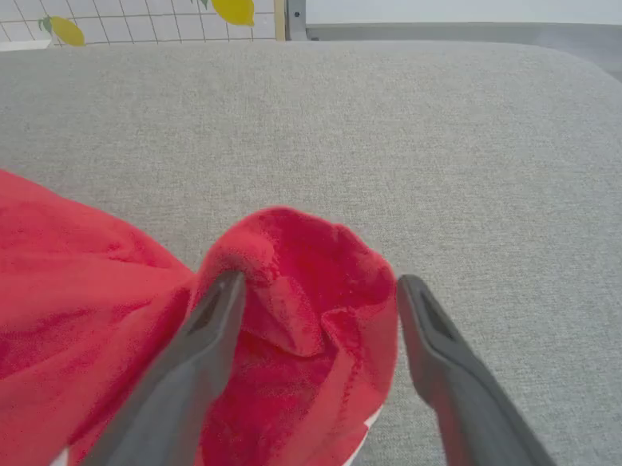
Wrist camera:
the surface at (421, 246)–the surface at (373, 203) distance: 36mm.
the surface at (242, 112) z-depth: 270mm.
the surface at (593, 187) depth estimate: 244mm.
